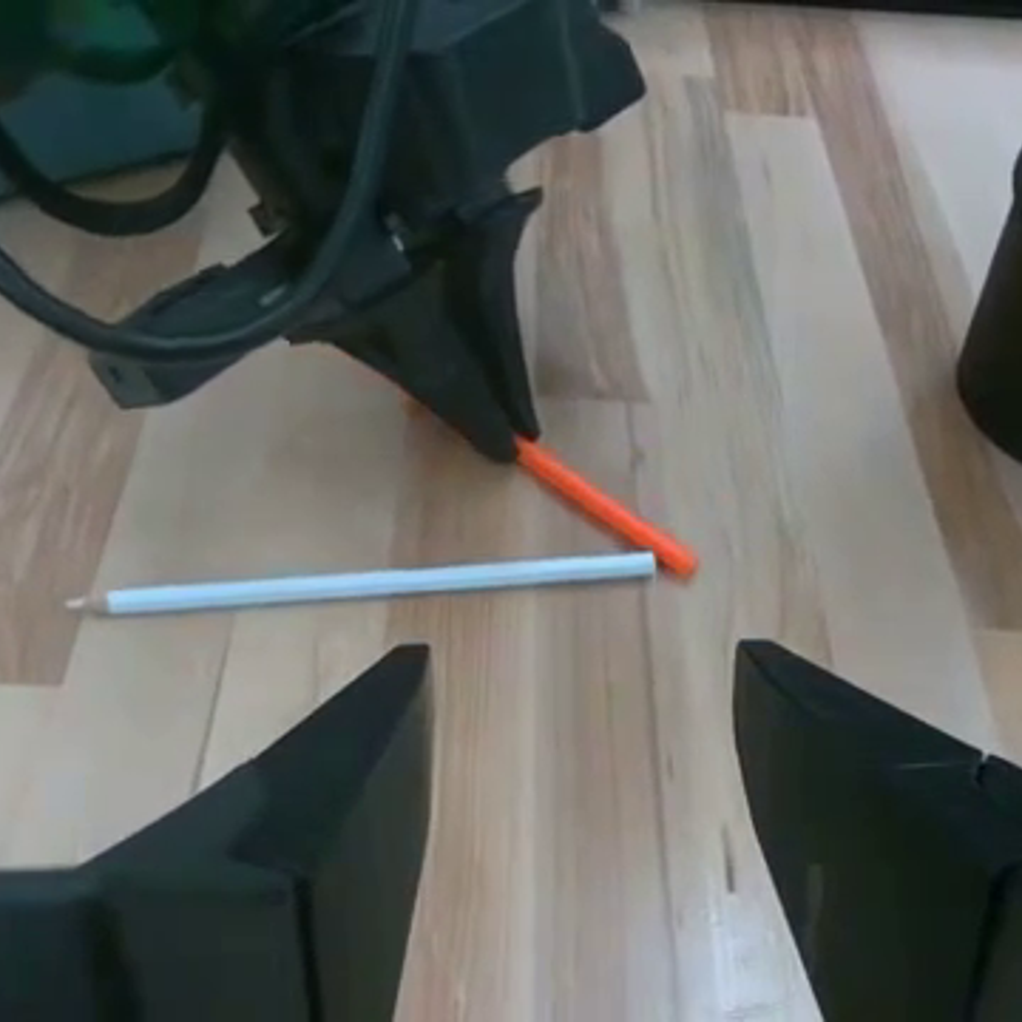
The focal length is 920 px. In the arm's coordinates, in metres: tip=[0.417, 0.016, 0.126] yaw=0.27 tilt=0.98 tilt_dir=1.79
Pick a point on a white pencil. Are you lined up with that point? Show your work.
White pencil: at (367, 583)
Spot straight below the gripper: (499, 931)
Gap right in the picture ~ -0.040 m
Gap up in the picture ~ 0.096 m
Picture right, in the arm's axes = (cos(yaw), sin(yaw)) = (cos(0.27), sin(0.27)) = (0.964, 0.267)
Picture up, in the arm's axes = (-sin(yaw), cos(yaw)) = (-0.267, 0.964)
Move = gap right * picture right + gap up * picture up = -0.040 * (0.964, 0.267) + 0.096 * (-0.267, 0.964) = (-0.064, 0.082) m
Target = tip + move = (0.417, 0.016) + (-0.064, 0.082) = (0.353, 0.098) m
Distance to move = sqrt((-0.064)**2 + 0.082**2) = 0.104 m
Lined up (within 0.02 m)? 0.104 >= 0.02, so no
